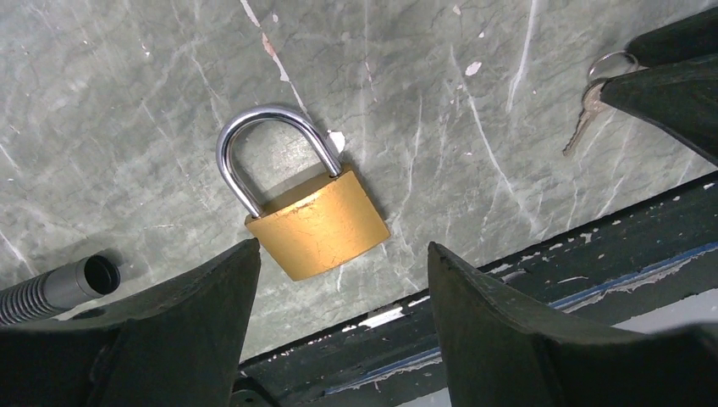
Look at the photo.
Question: For the black ribbed tube to end up at the large brass padlock, does it shift right or left?
Answer: Right.

Question: Image-space vertical direction of the black ribbed tube relative to the large brass padlock: up or down?
Answer: Down.

